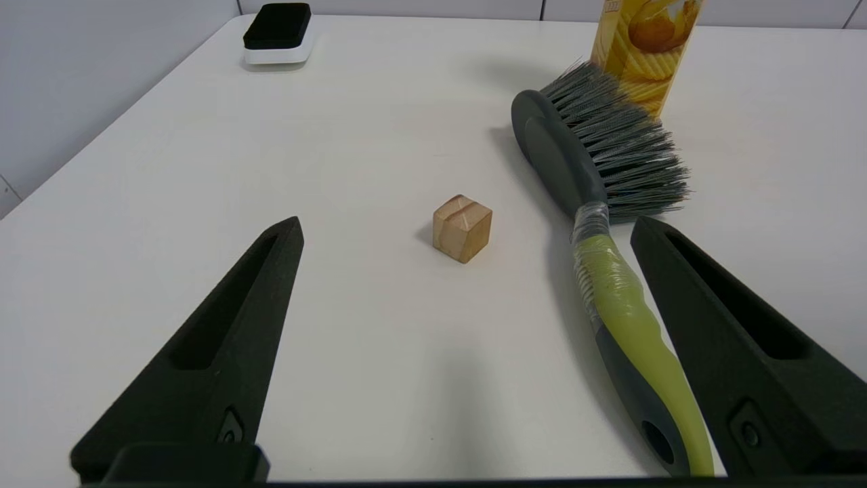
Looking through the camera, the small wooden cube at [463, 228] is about 23.8 cm away.
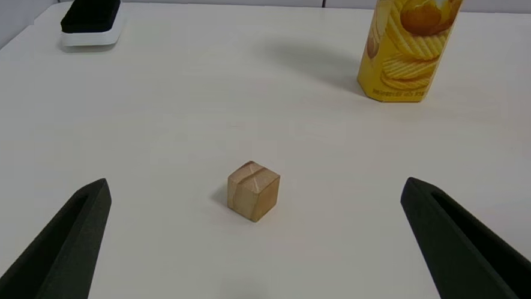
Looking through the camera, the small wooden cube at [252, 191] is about 23.9 cm away.
